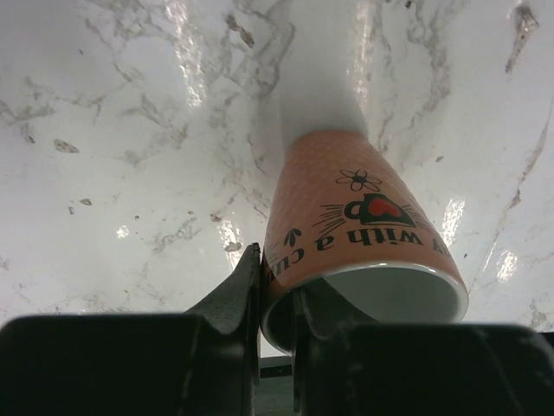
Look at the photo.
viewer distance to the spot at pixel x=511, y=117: 16.6 centimeters
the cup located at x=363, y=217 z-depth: 10.1 centimeters
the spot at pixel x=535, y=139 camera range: 17.5 centimeters
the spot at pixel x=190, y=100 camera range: 15.3 centimeters
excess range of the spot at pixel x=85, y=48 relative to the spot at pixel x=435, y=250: 3.8 centimeters
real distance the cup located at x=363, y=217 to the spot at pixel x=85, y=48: 13.0 centimeters
